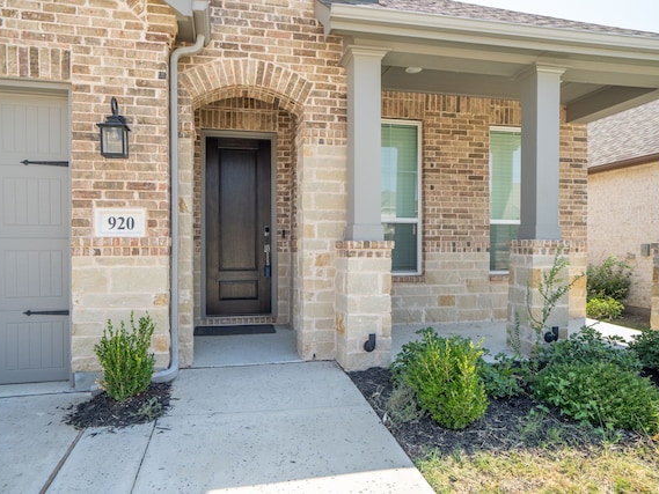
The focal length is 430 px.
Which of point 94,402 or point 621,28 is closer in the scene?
point 94,402

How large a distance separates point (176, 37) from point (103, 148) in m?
1.28

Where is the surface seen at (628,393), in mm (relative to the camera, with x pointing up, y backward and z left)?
(-1011, -3054, -2051)

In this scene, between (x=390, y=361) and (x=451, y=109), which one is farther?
(x=451, y=109)

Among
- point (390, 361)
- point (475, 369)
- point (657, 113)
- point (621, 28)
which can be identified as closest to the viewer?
point (475, 369)

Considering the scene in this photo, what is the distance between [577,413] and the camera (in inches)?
121

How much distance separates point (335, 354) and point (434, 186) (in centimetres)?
272

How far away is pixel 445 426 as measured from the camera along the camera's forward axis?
2948 mm

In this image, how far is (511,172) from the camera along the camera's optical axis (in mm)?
6240

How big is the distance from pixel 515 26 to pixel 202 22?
2.85 meters

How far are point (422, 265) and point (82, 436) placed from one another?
168 inches

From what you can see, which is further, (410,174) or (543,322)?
(410,174)

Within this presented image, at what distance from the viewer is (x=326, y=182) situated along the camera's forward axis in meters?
4.27

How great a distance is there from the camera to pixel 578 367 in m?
3.43

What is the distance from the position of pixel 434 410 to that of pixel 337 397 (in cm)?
81

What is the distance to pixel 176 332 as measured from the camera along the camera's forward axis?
383 cm

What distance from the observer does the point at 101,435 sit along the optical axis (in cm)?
278

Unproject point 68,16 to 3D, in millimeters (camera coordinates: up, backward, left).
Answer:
(1868, -3459, 2113)

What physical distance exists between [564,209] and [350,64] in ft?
13.3

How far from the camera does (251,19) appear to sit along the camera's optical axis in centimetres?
410

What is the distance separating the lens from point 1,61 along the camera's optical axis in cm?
333

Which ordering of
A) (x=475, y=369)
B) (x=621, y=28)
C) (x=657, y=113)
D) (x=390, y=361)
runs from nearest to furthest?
(x=475, y=369) → (x=390, y=361) → (x=621, y=28) → (x=657, y=113)

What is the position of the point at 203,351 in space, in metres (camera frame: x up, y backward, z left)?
(-1.10, -4.54, 1.33)
